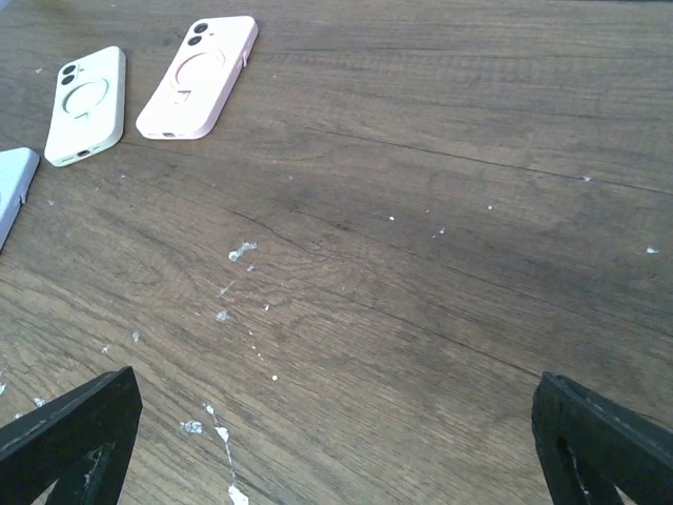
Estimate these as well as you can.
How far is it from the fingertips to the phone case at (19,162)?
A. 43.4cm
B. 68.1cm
A
